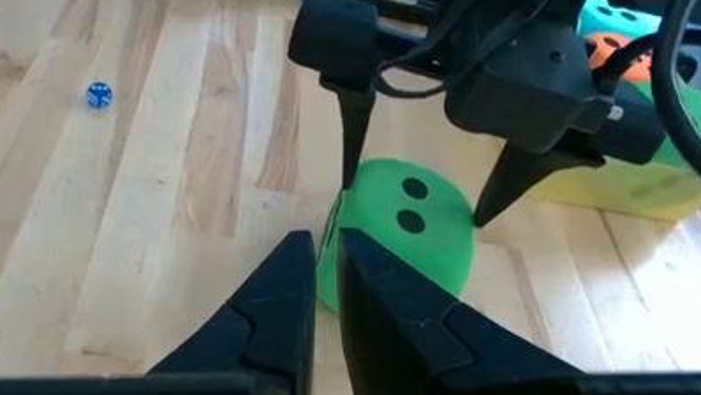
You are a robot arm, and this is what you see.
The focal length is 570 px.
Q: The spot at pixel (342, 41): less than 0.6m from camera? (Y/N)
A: Y.
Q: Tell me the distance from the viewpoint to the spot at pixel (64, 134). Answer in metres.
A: Approx. 0.39m.
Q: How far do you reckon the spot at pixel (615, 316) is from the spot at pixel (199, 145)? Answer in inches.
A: Approx. 13in.
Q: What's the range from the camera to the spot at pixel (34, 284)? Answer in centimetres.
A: Approx. 31cm.
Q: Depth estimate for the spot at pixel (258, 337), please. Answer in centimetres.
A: Approx. 7cm.
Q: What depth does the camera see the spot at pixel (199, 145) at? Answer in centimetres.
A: Approx. 42cm.
